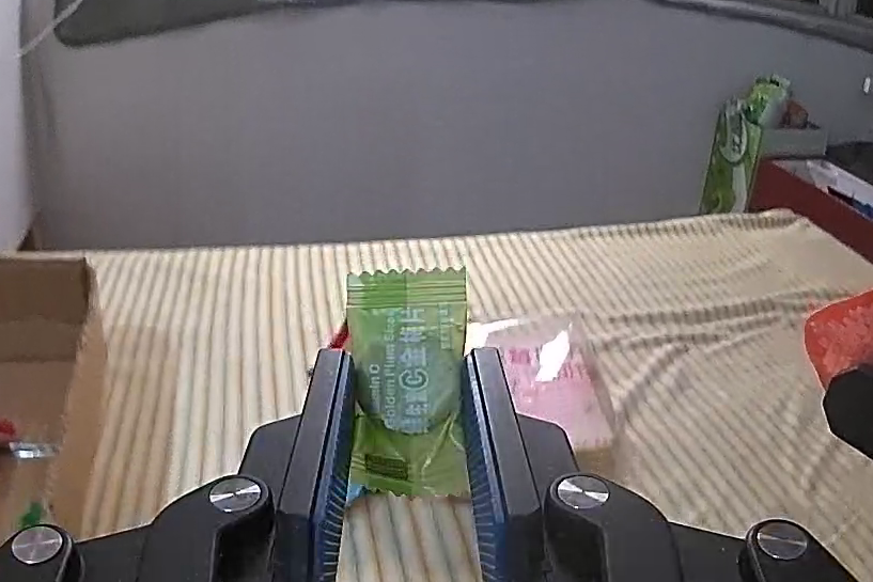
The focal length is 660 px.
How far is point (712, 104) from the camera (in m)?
1.038
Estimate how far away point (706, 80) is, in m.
1.015
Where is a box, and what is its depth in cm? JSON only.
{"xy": [796, 185], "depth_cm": 89.4}
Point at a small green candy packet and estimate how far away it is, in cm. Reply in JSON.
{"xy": [405, 315], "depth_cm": 11.9}
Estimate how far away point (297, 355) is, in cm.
36.4
